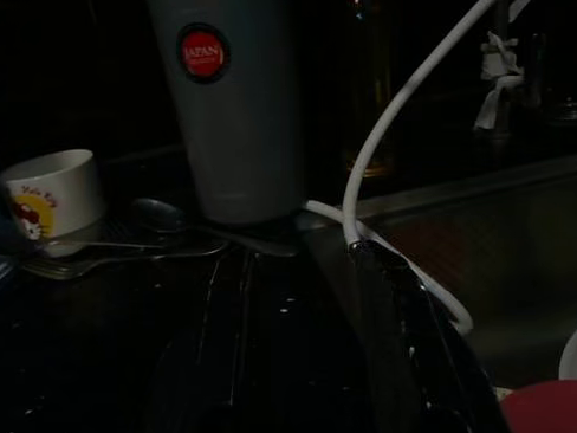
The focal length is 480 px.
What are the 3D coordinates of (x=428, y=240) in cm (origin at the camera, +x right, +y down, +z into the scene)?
(14.1, 2.4, 49.2)

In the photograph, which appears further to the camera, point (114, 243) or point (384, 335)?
point (114, 243)

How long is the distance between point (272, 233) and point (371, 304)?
1.096ft

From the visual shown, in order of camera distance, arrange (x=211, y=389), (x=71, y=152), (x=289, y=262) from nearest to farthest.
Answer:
(x=211, y=389)
(x=289, y=262)
(x=71, y=152)

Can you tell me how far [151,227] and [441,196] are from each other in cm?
29.0

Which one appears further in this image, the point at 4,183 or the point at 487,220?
the point at 487,220

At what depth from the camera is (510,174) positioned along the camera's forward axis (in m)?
0.507

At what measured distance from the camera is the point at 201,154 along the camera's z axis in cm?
42.0

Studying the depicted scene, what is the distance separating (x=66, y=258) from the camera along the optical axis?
1.379 feet

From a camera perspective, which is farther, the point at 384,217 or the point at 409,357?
the point at 384,217

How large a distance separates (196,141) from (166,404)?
14.49 inches

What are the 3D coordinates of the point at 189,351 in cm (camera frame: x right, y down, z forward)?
(-1.4, 2.0, 7.1)

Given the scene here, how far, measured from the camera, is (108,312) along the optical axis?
0.344 metres

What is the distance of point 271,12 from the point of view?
37.3 centimetres

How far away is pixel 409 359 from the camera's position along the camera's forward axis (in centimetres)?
7.0

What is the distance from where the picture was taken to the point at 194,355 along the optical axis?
7.0 centimetres

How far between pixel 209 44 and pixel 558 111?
1.393ft

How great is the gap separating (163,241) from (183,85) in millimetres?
137

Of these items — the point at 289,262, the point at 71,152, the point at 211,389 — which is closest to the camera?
the point at 211,389

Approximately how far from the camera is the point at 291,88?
1.345ft

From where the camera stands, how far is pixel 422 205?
495 millimetres

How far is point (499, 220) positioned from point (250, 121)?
0.282 metres

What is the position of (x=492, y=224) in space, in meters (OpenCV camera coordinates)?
(0.209, 0.008, 0.501)
